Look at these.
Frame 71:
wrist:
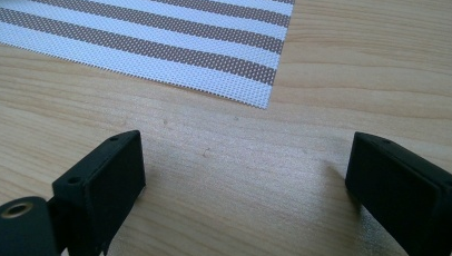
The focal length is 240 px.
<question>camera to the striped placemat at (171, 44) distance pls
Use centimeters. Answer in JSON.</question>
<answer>{"result_cm": 13.7}</answer>
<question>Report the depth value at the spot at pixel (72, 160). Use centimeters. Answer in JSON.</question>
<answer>{"result_cm": 10.4}</answer>
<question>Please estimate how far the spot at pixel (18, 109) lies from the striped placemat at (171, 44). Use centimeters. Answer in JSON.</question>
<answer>{"result_cm": 8.3}</answer>
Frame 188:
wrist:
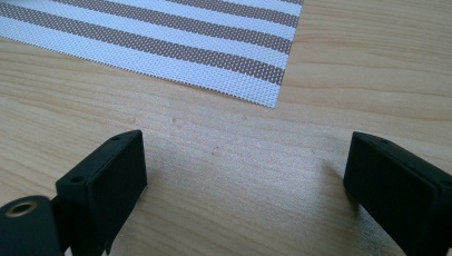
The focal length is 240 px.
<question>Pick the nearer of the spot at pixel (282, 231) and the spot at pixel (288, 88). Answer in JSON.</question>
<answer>{"result": "spot at pixel (282, 231)"}</answer>
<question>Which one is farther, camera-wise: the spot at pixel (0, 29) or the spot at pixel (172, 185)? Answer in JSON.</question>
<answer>{"result": "spot at pixel (0, 29)"}</answer>
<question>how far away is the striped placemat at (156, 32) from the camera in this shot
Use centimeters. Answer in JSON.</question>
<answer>{"result_cm": 14.2}</answer>
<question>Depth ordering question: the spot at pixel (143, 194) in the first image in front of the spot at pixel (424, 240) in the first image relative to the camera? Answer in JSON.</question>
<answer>{"result": false}</answer>
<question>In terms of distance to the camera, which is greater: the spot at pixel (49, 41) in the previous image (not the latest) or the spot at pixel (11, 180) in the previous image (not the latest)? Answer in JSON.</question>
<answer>{"result": "spot at pixel (49, 41) in the previous image (not the latest)"}</answer>
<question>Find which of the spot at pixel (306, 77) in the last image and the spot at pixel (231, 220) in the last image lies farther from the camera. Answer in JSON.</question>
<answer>{"result": "spot at pixel (306, 77) in the last image"}</answer>
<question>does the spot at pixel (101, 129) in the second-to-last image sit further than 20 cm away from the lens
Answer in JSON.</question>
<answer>{"result": false}</answer>
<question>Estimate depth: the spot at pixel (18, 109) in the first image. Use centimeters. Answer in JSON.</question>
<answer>{"result_cm": 11.6}</answer>
